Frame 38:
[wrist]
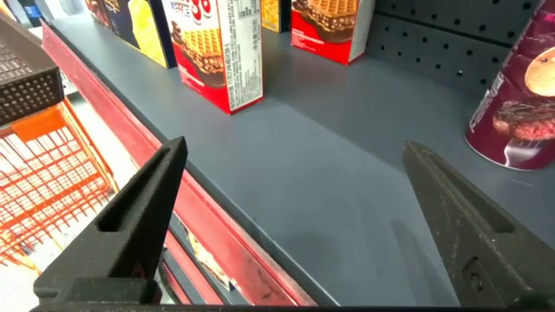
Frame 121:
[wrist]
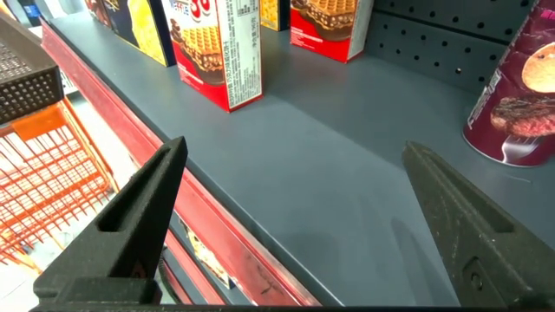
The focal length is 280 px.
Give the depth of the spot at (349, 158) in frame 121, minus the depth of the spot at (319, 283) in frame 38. 6.8 cm.
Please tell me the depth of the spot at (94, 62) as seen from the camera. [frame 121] 37.3 cm.
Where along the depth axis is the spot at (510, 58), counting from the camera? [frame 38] 22.1 cm.
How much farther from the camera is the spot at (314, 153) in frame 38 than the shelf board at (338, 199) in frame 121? 3.4 cm.
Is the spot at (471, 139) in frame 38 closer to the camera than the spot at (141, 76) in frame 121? Yep.
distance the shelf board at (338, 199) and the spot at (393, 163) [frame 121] 6.0 cm.
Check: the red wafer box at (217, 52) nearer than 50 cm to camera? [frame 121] Yep.
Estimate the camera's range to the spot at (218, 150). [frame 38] 24.9 cm.
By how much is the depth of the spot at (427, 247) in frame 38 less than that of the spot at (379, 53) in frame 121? 21.5 cm.
